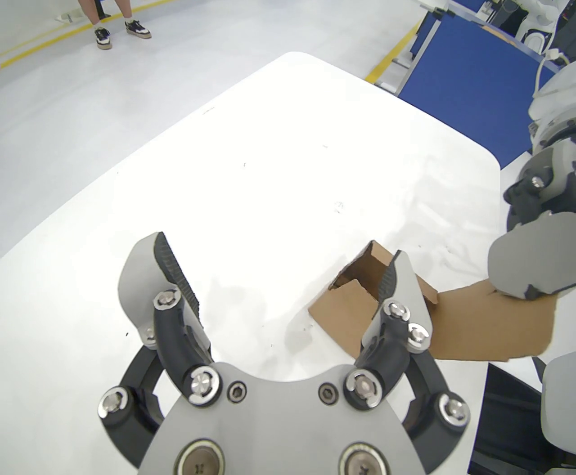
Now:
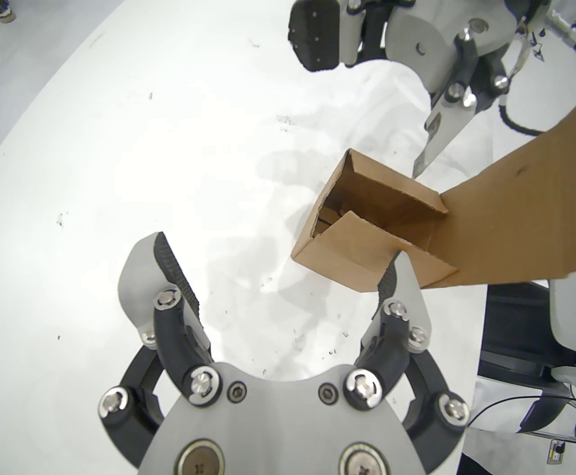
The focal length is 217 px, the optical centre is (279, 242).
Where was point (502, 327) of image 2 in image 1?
[497, 427]
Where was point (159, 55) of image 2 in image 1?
[254, 136]
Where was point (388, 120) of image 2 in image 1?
[416, 220]
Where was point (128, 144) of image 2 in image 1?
[221, 194]
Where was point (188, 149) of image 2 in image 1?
[264, 209]
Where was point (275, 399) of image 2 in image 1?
on the gripper
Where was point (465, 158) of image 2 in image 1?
[475, 261]
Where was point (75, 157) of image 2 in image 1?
[179, 193]
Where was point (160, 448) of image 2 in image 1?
on the gripper
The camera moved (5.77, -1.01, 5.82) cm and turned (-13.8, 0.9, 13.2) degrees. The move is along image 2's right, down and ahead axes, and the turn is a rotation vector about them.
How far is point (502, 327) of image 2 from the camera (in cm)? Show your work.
Match in image 1: (497, 427)
Lens distortion: too large to triangulate
Depth by eye ~ 54.9 cm
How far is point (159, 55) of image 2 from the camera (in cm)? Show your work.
Match in image 1: (254, 136)
Lens distortion: too large to triangulate
Depth by eye ~ 26.8 cm
